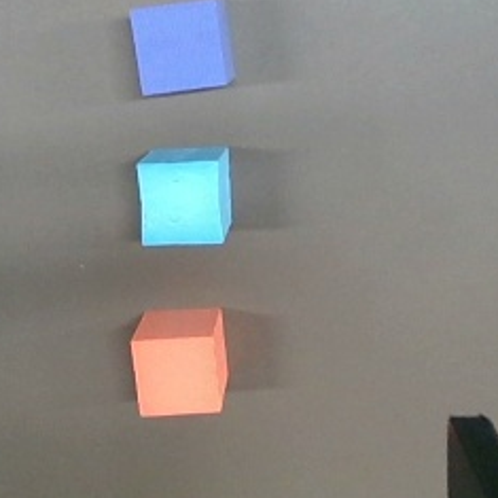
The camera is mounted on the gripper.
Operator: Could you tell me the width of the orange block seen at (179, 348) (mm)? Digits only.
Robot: 68
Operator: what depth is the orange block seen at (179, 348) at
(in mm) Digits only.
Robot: 603
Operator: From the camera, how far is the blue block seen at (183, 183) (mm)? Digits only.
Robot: 578
